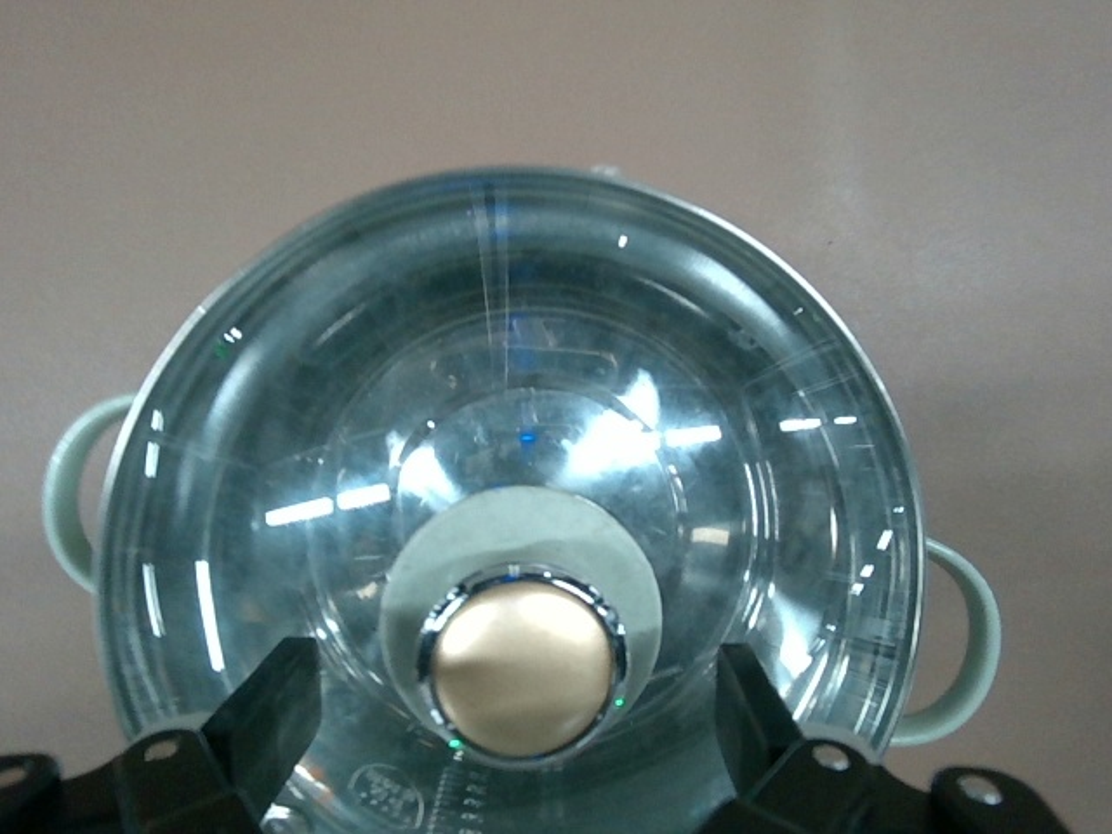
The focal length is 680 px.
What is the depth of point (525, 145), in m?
0.326
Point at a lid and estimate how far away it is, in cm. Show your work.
Pixel: (518, 435)
Opposite edges: (107, 497), (917, 503)
Size in the image = √((917 - 107)² + (503 - 497)²) = 810 px
True size ≈ 22.5 cm
Distance from the camera = focal length · true size / size in the image = 680 · 22.5 / 810 = 18.9 cm
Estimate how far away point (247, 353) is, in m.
0.196
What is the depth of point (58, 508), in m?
0.207
